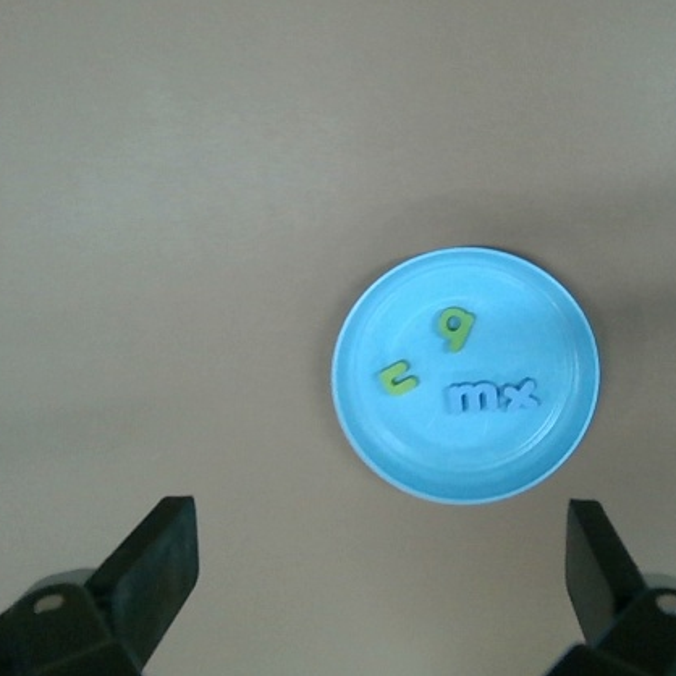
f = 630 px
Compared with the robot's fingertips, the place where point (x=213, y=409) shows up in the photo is higher.
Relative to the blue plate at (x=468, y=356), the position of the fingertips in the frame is lower.
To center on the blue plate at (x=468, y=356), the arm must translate right.
